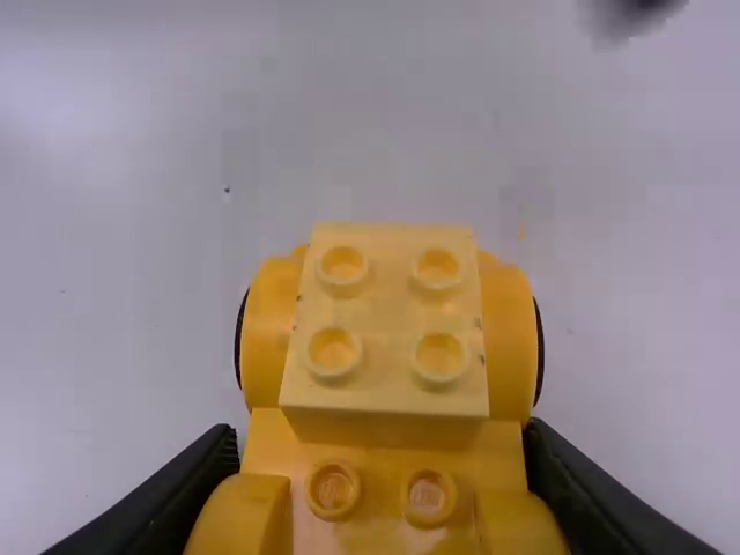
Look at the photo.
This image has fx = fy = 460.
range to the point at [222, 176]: 15 centimeters
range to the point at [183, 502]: 6 centimeters
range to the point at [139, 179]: 15 centimeters
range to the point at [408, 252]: 8 centimeters
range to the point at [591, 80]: 17 centimeters
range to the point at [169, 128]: 17 centimeters
